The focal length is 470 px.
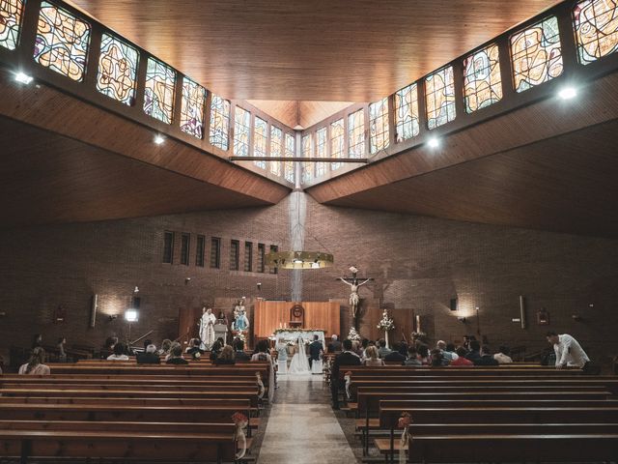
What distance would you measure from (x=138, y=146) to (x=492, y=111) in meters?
8.52

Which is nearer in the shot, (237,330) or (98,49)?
(98,49)

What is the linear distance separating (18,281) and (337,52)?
10.4 meters

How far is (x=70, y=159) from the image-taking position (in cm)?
1044

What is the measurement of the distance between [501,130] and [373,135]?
560cm

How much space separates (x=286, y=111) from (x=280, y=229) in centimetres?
476

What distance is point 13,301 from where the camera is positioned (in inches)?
500

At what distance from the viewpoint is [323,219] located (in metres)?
18.9

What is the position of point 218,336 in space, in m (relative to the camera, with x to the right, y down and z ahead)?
(-2.94, 3.42, 15.30)

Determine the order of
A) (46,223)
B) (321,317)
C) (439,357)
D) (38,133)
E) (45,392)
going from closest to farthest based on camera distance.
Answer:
1. (45,392)
2. (439,357)
3. (38,133)
4. (46,223)
5. (321,317)

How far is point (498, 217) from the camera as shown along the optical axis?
1423 cm

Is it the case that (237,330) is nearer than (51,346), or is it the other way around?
(51,346)

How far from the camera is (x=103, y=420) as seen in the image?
141 inches

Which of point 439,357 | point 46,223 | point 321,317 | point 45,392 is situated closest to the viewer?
point 45,392

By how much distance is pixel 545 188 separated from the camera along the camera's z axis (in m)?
11.5

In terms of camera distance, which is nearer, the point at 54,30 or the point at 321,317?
the point at 54,30

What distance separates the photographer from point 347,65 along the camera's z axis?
1127 cm

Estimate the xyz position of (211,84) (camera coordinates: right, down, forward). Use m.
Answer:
(-2.65, -4.02, 12.80)

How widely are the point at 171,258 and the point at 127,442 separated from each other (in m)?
14.0

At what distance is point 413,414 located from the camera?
3648mm

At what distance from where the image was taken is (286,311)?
56.0ft

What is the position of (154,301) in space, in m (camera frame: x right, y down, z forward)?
(-5.15, 2.30, 15.59)

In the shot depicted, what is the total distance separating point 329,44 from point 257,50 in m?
1.63
